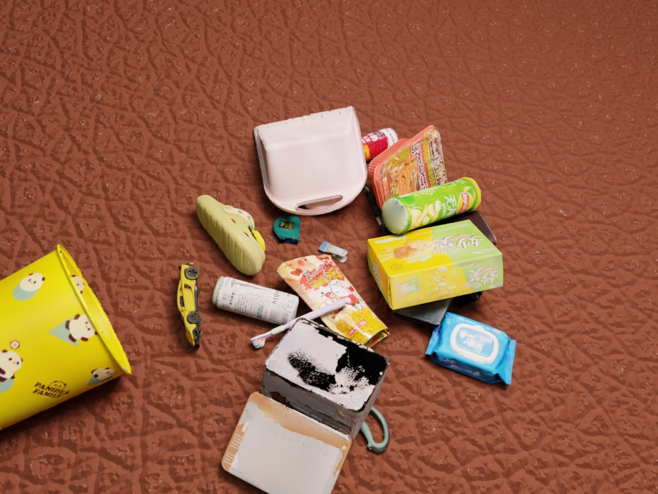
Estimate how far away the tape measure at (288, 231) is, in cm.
122.2
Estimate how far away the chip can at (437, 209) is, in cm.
121.9
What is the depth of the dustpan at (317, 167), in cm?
127.3
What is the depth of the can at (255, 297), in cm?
111.5
